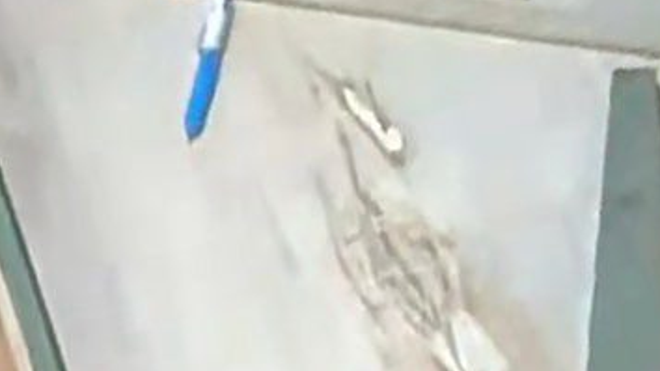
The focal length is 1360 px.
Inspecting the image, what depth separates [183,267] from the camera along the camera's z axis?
0.832 m

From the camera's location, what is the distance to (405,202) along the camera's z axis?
0.835 m

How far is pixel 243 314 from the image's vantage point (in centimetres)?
79.2

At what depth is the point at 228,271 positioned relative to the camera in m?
0.811

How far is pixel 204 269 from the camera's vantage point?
821mm

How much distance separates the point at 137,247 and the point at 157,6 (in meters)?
0.197

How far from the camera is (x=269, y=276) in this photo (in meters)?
0.793

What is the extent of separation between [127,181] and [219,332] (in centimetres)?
14.4

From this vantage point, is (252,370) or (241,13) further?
(241,13)

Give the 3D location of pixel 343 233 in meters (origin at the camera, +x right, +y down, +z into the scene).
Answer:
(0.008, 0.029, 0.803)

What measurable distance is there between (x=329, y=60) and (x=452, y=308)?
0.732 feet

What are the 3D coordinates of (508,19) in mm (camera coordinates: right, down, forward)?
(126, -117, 956)

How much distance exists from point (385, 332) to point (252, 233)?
112 mm

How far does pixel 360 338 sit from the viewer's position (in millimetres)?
757

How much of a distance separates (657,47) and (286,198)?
287mm

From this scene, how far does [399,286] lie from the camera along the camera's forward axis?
78.1 centimetres

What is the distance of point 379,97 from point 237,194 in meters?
0.123

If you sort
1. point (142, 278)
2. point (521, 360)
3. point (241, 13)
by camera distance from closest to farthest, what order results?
point (521, 360)
point (142, 278)
point (241, 13)

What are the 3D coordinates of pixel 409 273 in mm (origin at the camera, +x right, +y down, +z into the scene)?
(46, 51, 789)

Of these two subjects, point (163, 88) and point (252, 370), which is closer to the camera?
point (252, 370)

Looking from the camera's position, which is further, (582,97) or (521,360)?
(582,97)

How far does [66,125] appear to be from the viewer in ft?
3.082

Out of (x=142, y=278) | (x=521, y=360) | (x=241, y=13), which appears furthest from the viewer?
(x=241, y=13)
